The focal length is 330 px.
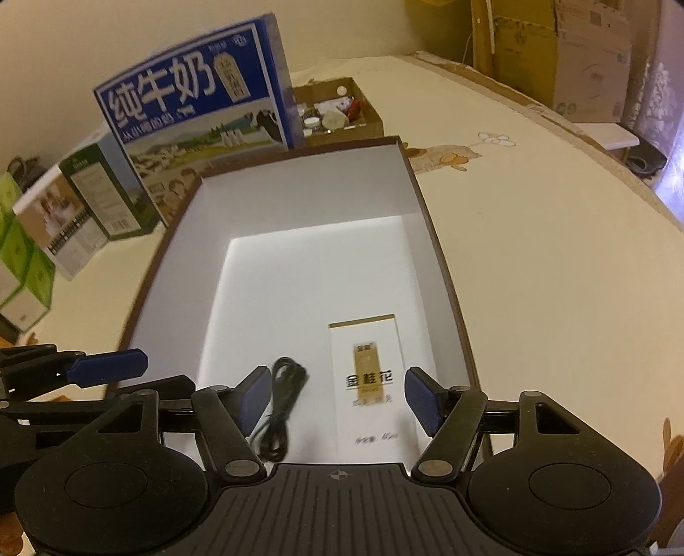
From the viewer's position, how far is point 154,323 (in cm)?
25.6

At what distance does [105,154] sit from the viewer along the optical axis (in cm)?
38.9

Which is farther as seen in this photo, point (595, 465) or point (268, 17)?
point (268, 17)

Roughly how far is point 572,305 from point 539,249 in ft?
0.297

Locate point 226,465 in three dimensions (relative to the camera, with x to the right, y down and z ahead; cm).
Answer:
(-2.3, 3.8, 5.6)

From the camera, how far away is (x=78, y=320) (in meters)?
0.411

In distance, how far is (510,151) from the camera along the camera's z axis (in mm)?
518

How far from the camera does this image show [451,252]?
0.384m

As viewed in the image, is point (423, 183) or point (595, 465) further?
point (423, 183)

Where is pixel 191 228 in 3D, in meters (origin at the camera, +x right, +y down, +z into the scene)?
(-0.169, -0.057, 0.341)

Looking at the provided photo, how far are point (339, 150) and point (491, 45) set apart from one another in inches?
32.26

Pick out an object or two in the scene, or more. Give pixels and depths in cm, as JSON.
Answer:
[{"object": "small carton", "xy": [368, 377], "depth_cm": 25.3}, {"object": "counter", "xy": [560, 276], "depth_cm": 33.4}]

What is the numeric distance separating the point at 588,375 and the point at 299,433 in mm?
285

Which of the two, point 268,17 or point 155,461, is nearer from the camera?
point 155,461

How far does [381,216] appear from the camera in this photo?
0.428m

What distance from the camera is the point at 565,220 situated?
39.2 cm

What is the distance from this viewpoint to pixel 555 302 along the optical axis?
0.314 meters

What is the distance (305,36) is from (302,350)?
1.116 meters
